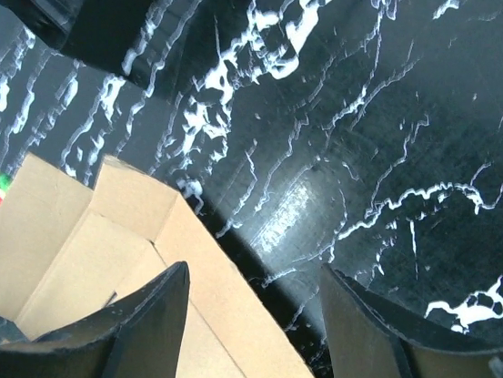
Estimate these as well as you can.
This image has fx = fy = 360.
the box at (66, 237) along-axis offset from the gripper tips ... 10cm
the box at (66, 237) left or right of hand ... Left
